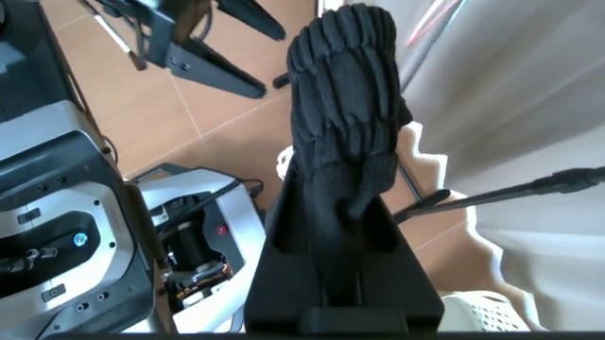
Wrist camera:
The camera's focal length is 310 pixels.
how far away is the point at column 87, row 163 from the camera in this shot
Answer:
Approx. 16.5 inches.
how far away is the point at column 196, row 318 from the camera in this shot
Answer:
Approx. 37.3 inches.
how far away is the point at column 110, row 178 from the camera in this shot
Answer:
Approx. 16.5 inches.
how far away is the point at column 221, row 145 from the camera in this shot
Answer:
Approx. 50.4 inches.
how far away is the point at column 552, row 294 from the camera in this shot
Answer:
Approx. 41.0 inches.
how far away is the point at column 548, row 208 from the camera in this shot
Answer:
Approx. 34.9 inches.
